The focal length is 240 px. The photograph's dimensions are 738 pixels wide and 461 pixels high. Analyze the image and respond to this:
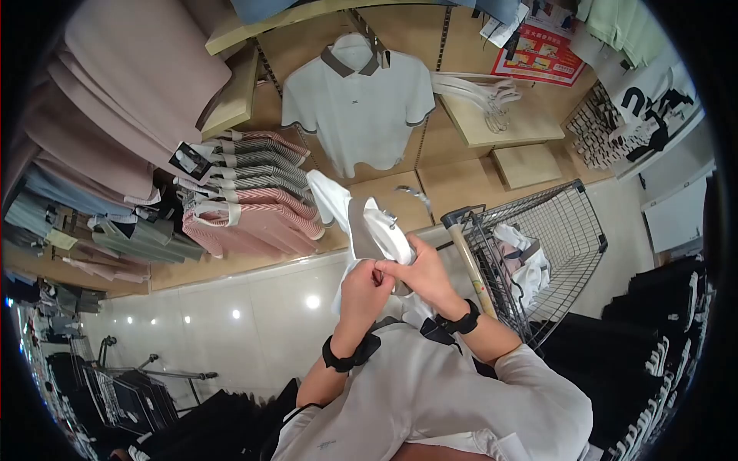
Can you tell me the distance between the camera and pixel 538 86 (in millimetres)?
768

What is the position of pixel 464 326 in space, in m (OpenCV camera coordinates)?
(0.160, 0.152, 0.328)

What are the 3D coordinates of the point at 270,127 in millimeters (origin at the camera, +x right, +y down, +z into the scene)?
(-365, -405, 813)

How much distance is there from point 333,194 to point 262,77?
1.659ft

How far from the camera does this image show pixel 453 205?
51.41 inches

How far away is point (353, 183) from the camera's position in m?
1.415

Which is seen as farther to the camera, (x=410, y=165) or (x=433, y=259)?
(x=410, y=165)

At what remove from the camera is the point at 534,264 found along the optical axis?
81.2 centimetres

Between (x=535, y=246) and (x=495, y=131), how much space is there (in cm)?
54.4

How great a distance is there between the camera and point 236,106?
0.388 metres

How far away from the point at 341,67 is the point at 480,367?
34.96 inches

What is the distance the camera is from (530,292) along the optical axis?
0.777 m

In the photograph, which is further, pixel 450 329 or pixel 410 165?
pixel 410 165

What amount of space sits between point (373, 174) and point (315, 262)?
2.086ft

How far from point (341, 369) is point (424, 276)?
0.653 feet

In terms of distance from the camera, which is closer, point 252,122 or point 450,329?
point 450,329

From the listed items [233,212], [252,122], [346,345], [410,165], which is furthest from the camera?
[410,165]

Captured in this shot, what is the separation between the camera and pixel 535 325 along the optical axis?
2.042 ft

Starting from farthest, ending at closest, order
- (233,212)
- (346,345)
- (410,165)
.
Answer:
(410,165) > (233,212) > (346,345)

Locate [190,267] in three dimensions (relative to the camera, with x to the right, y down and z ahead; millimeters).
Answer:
(-1222, 264, 1335)

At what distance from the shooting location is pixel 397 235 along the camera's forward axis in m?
0.331

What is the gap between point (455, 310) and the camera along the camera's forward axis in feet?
1.052

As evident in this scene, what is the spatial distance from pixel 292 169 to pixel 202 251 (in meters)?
0.913
